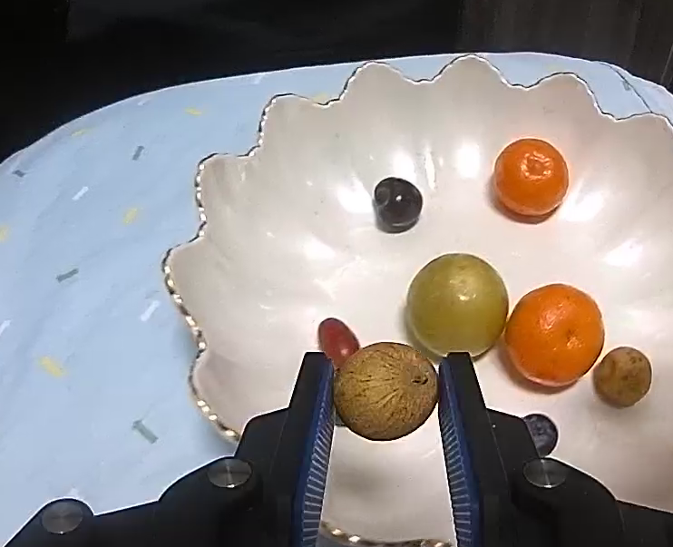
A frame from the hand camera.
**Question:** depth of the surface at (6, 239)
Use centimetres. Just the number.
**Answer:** 32.3

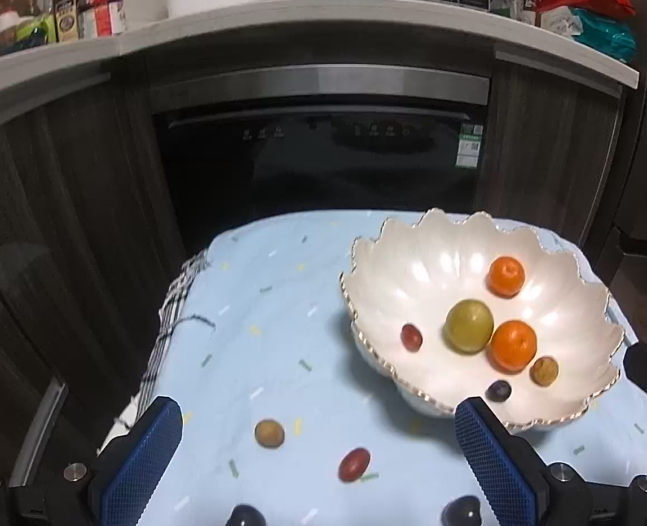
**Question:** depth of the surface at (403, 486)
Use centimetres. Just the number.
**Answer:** 21.0

